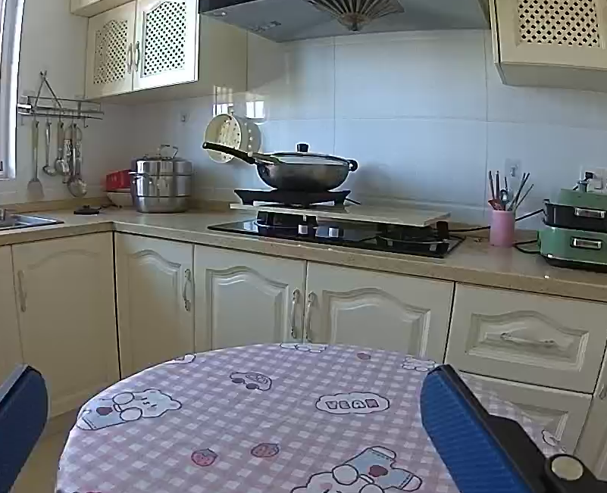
Question: Looking at this photo, what's the depth of pixel (530, 324) (m)?
Answer: 1.01 meters

Question: Looking at this photo, what's the depth of pixel (37, 154) (m)?
Answer: 1.88 meters

Question: Looking at this photo, what's the depth of pixel (302, 92) (m)?
Answer: 1.85 meters

Question: Looking at this photo, what's the depth of pixel (283, 195) (m)?
Answer: 1.51 meters

Question: Looking at this photo, what's the depth of pixel (195, 262) (m)?
Answer: 1.47 meters

